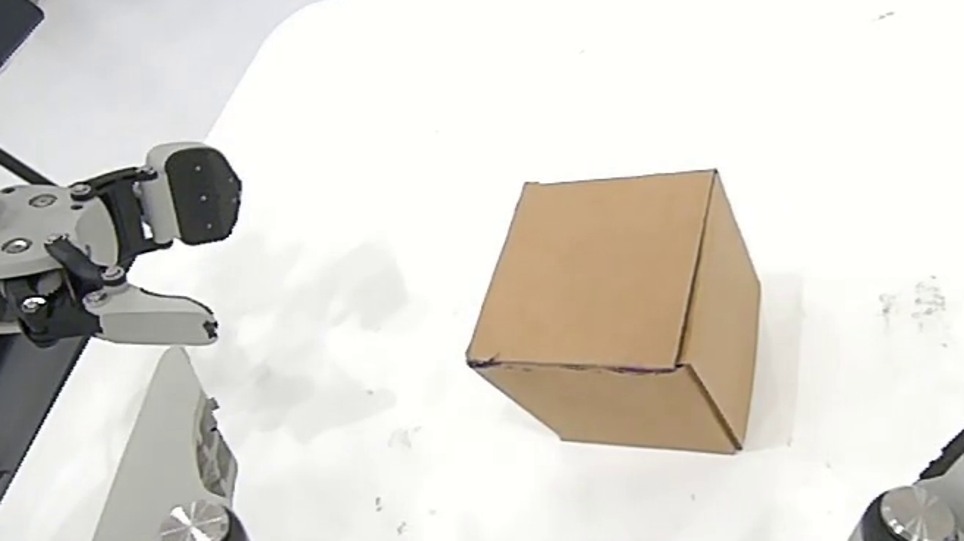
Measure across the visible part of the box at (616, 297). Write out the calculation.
Actual span ≈ 10.6 cm
Edge pixels: (604, 442), (626, 179)
Span in the image = √((626 - 604)² + (442 - 179)²) = 264 px
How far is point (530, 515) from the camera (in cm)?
31.3
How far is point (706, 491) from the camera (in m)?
0.280
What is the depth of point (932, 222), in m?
0.284
